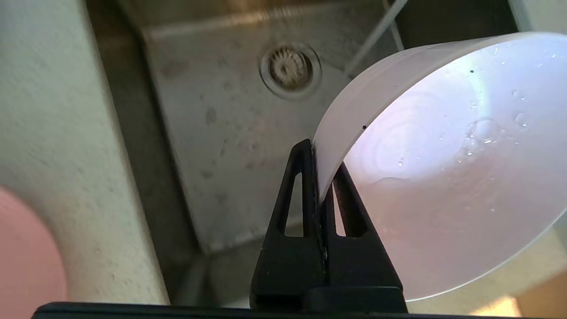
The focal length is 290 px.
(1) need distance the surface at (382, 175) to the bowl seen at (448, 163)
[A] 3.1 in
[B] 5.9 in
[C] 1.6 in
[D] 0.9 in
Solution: [C]
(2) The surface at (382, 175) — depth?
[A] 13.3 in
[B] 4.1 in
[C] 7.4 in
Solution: [C]
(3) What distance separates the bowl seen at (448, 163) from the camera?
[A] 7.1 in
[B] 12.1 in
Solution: [A]
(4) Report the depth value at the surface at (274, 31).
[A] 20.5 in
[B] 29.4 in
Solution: [A]
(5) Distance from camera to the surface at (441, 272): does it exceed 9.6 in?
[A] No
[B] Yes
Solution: [A]
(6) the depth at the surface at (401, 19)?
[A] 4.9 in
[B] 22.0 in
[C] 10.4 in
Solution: [B]
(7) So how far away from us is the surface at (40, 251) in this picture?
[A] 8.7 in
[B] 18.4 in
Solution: [A]
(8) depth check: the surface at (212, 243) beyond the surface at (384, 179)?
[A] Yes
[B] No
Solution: [A]
